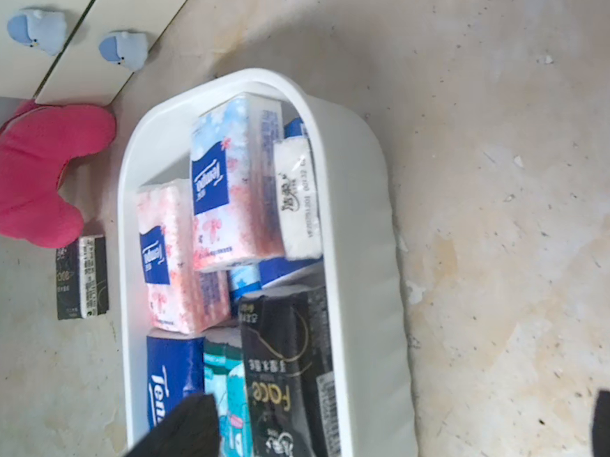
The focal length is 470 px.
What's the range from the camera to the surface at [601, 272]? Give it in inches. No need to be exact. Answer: It's 7 in away.
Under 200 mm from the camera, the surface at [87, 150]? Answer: no
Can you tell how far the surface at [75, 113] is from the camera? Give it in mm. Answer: I'd say 409 mm.
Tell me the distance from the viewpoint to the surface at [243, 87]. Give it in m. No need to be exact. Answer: It's about 0.22 m away.
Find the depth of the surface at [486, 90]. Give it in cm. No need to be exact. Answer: The depth is 20 cm.
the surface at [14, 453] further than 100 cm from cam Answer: no
